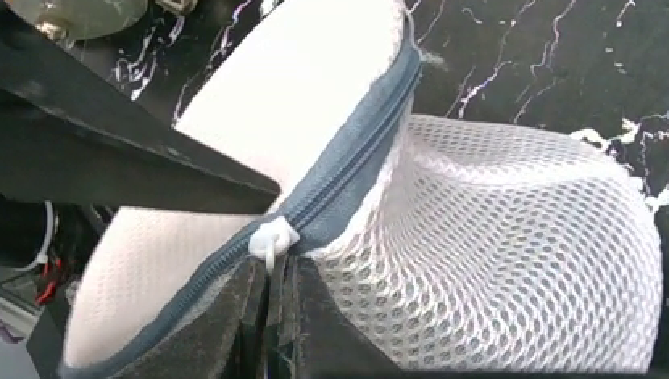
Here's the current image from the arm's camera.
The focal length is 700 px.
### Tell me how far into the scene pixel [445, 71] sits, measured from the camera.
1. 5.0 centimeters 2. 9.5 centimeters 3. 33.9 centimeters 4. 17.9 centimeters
3

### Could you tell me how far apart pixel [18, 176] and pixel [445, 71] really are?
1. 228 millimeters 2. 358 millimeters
1

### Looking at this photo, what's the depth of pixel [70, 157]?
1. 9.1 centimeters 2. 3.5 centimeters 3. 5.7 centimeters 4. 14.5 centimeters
4

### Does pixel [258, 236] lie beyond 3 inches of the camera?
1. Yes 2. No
1

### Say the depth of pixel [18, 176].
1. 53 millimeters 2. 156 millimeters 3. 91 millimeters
2

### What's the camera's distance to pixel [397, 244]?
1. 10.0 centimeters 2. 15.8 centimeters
2

